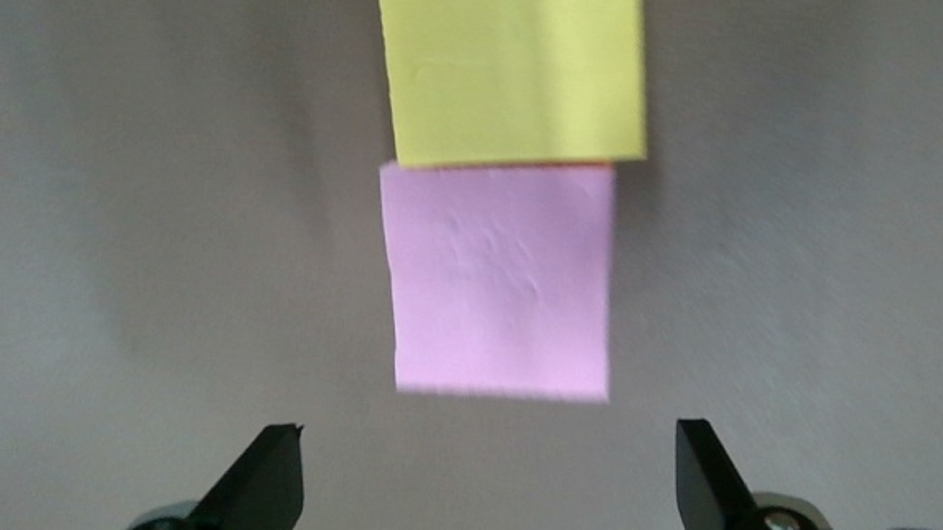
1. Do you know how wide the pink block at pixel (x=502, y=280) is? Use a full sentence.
Edge to edge, the pink block at pixel (x=502, y=280) spans 5.8 cm.
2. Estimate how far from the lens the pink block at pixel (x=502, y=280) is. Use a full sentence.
Relative to the camera, the pink block at pixel (x=502, y=280) sits at a depth of 17.0 cm.
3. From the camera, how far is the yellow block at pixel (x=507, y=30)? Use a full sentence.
The camera sees the yellow block at pixel (x=507, y=30) at a depth of 15.1 cm.
